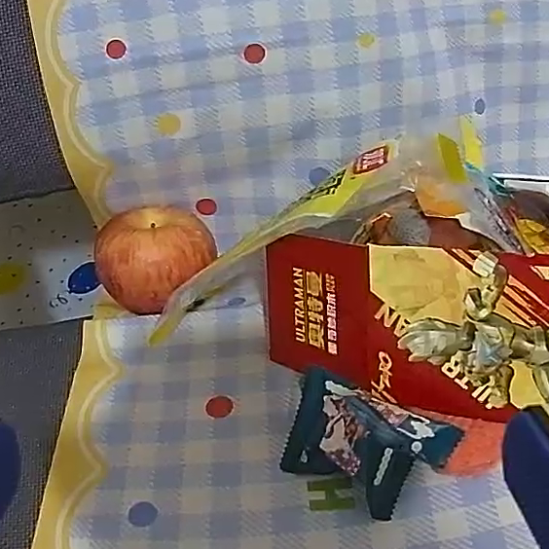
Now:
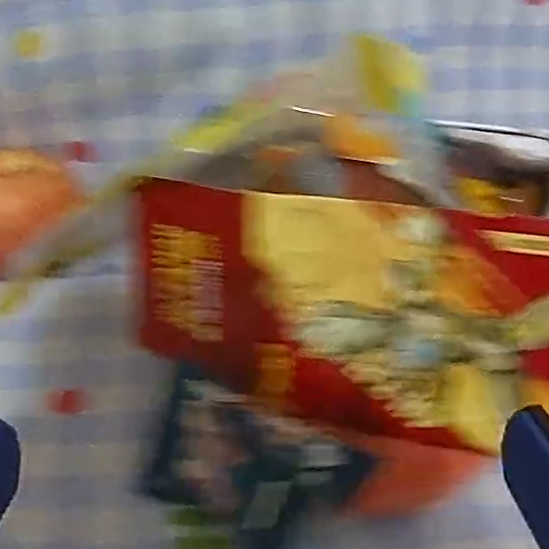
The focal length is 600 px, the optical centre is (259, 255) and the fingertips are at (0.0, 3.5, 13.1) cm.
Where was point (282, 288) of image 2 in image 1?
[387, 312]
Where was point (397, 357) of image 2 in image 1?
[470, 357]
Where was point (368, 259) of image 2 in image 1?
[449, 289]
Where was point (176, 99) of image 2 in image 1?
[285, 163]
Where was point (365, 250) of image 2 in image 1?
[446, 283]
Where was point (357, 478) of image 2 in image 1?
[446, 447]
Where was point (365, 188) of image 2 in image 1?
[444, 237]
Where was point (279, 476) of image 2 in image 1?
[389, 447]
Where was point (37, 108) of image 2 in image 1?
[173, 174]
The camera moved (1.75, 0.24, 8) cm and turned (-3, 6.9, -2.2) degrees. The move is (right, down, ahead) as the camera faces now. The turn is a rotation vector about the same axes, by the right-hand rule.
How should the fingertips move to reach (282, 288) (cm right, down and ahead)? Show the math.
Same point in image 1: (387, 312)
Lens distortion: too large to triangulate
Estimated depth ≈ 19.9 cm
Right of the camera = (x - centre x) × depth / focal length = (282 - 259) × 19.9 / 600 = 0.8 cm
Down from the camera = (y - centre y) × depth / focal length = (288 - 255) × 19.9 / 600 = 1.1 cm
Offset = (right, down, depth) - fingertips = (0.8, 1.1, 19.9) - (0.0, 3.5, 13.1) = (0.8, -2.4, 6.8) cm
Between the fingers? no
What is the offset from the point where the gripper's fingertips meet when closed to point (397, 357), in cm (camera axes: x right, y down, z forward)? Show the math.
Same point in image 1: (470, 357)
Lens distortion: too large to triangulate
Estimated depth ≈ 18.8 cm
Right of the camera = (x - centre x) × depth / focal length = (397 - 259) × 18.8 / 600 = 4.3 cm
Down from the camera = (y - centre y) × depth / focal length = (357 - 255) × 18.8 / 600 = 3.2 cm
Offset = (right, down, depth) - fingertips = (4.3, 3.2, 18.8) - (0.0, 3.5, 13.1) = (4.3, -0.3, 5.7) cm
Between the fingers? no
